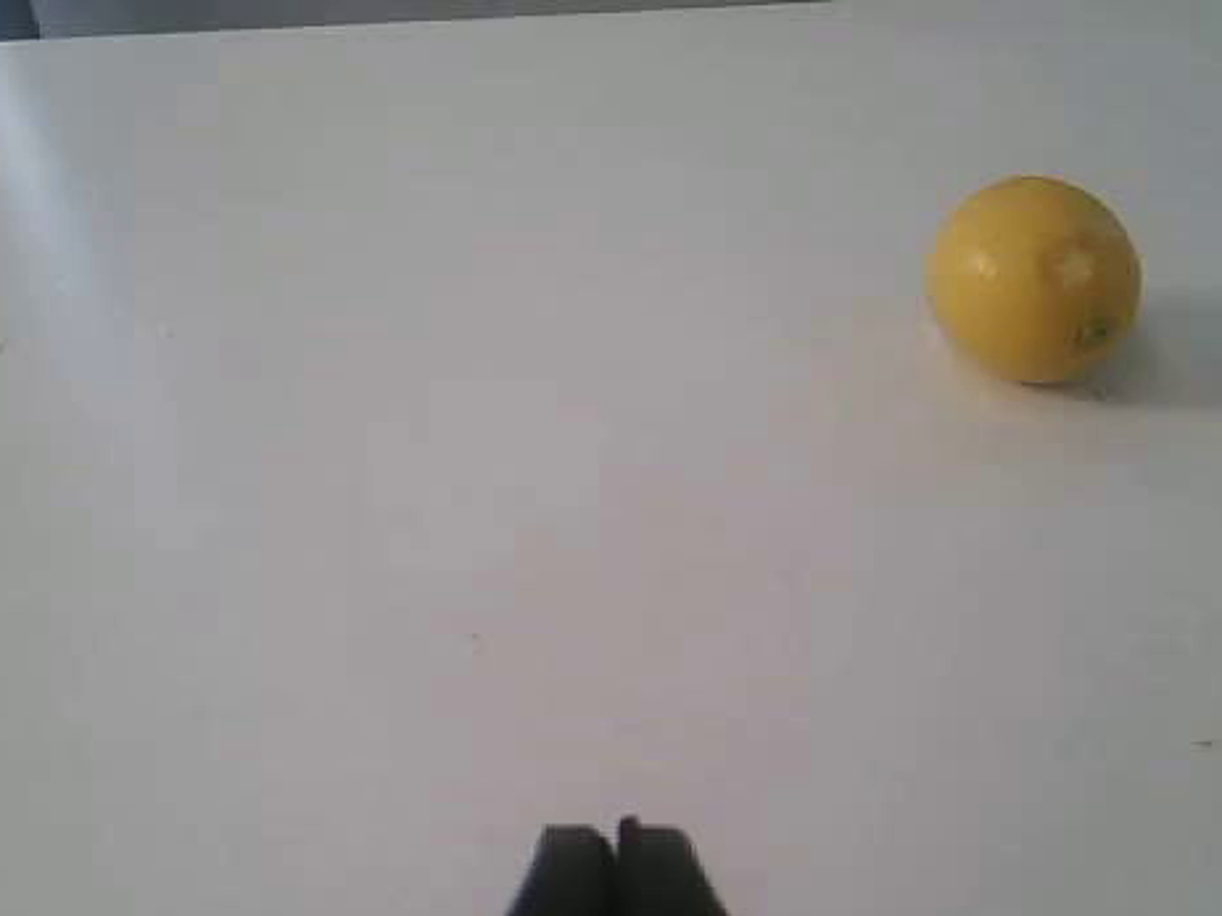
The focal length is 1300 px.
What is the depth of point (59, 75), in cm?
67.4
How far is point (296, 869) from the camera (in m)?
0.288
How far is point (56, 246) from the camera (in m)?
0.528
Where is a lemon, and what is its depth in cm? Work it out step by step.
Position in the image: (1033, 278)
Endpoints: (958, 205), (1109, 356)
Apparent size = √((1109 - 958)² + (356 - 205)²) = 214 px
Real size ≈ 6.4 cm
Depth = focal length · real size / apparent size = 1300 · 6.4 / 214 = 38.9 cm
